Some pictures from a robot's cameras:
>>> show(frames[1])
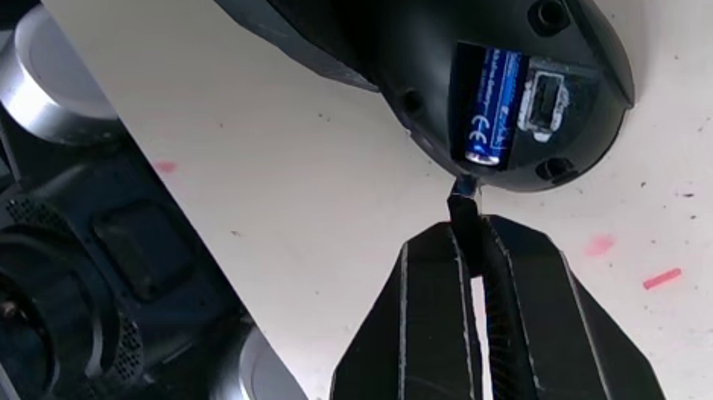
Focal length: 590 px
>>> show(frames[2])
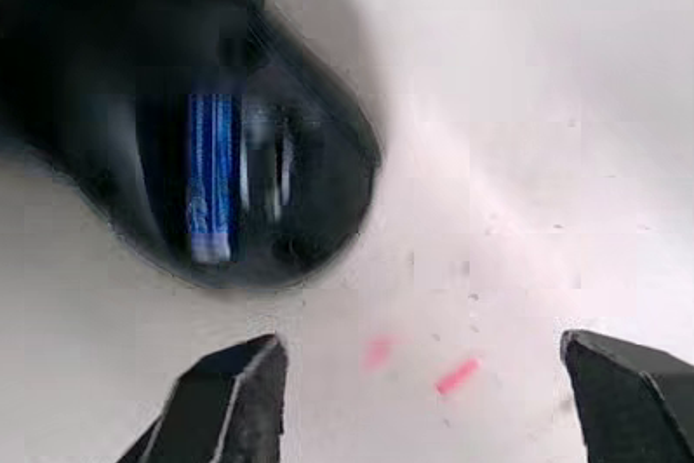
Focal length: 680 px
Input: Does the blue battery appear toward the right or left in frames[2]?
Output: left
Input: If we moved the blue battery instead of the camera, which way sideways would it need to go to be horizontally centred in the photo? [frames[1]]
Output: left
